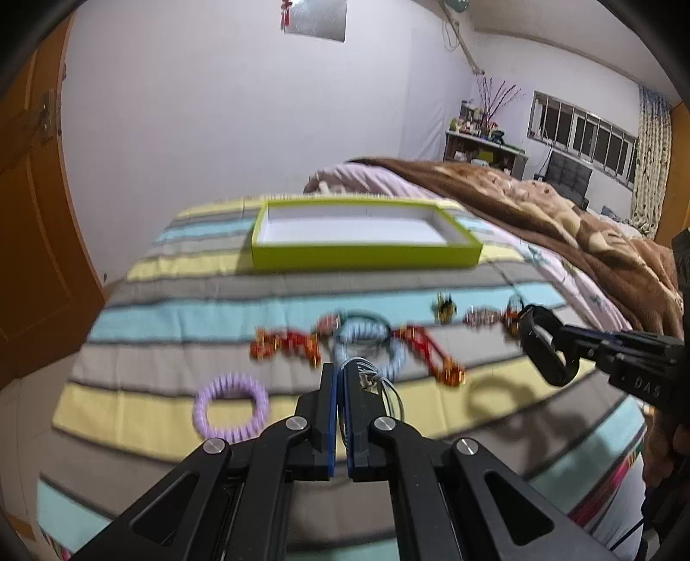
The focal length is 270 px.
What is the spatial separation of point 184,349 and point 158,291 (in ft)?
0.33

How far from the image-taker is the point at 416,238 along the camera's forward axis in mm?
367

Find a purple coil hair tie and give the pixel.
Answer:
(231, 406)

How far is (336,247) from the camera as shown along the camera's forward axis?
273mm

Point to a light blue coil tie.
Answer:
(371, 345)

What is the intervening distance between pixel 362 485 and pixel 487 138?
2.79 meters

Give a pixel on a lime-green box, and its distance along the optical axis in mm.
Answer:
(367, 259), 288 mm

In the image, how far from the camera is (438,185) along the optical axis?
697 mm

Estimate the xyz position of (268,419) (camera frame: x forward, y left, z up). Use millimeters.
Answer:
(155, 48, -76)

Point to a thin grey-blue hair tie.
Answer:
[390,395]

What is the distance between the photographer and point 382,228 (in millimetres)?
382

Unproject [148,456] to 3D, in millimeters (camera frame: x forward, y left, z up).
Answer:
(116, 126, -101)

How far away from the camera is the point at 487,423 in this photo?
0.512 ft

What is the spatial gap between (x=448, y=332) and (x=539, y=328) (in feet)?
0.28

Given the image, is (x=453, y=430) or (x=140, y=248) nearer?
(x=453, y=430)

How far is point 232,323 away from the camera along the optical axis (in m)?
0.22

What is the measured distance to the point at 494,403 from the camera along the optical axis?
0.17 meters

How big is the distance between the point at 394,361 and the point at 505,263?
26.0 centimetres

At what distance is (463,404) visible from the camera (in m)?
0.17

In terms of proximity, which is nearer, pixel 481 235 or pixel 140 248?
pixel 481 235

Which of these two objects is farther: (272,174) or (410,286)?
(272,174)
